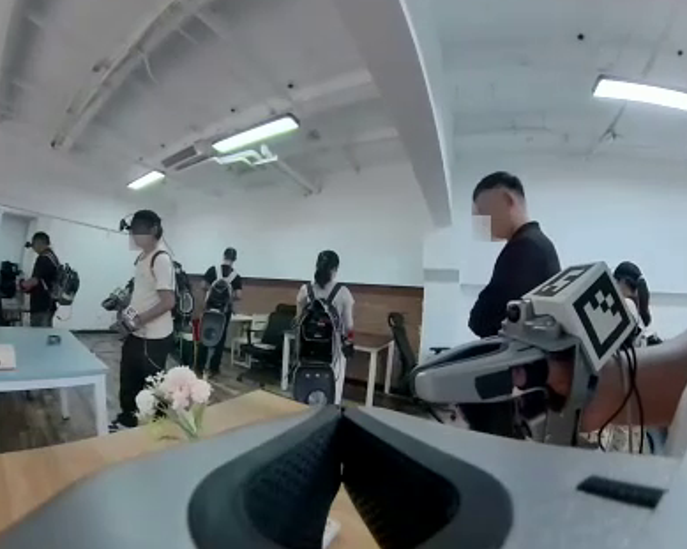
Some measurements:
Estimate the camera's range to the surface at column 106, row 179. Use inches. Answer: 161.3 inches
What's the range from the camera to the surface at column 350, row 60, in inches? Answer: 83.8 inches
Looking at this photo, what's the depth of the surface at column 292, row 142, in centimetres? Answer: 333.8 centimetres
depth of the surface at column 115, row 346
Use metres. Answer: 3.565 metres
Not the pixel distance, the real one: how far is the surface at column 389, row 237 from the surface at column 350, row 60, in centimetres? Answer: 210.0 centimetres
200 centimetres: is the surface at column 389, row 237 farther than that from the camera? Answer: Yes
